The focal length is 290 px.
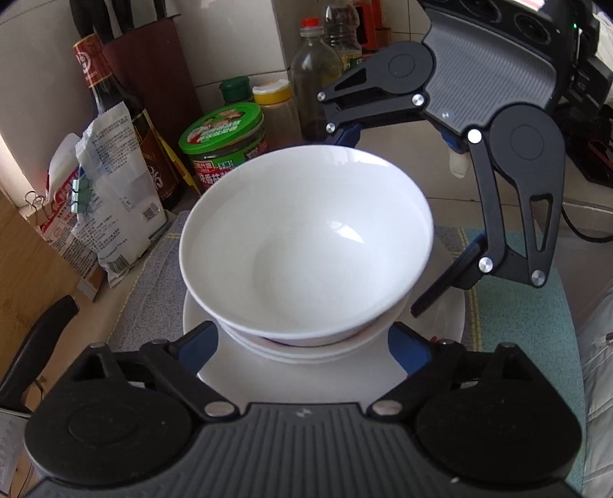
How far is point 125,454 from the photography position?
0.04 meters

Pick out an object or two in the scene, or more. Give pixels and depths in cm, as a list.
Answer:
- white plate [290, 376]: 16.6 cm
- green-lidded jar [224, 141]: 26.5 cm
- grey-and-teal mat [528, 317]: 17.8 cm

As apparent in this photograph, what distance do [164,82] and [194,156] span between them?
125 mm

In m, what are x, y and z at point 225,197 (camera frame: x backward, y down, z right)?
(-0.138, -0.030, -0.039)

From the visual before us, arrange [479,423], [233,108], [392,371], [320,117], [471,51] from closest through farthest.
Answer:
1. [479,423]
2. [471,51]
3. [392,371]
4. [233,108]
5. [320,117]

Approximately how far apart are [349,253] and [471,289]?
131mm

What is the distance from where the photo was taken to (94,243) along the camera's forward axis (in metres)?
0.23

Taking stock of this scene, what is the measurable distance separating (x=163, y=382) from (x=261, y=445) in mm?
39

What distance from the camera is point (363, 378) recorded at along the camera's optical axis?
0.522 feet

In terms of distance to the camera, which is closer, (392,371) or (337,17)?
(392,371)

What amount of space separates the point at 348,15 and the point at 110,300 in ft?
1.62

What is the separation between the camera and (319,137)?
374mm

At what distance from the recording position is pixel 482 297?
199 mm

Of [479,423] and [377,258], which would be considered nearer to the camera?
[479,423]

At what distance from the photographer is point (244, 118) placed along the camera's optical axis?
0.927 ft

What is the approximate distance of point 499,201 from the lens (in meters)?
0.11

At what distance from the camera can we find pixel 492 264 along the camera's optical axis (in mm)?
111

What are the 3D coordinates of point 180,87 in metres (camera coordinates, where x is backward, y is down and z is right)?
(-0.306, -0.224, -0.163)
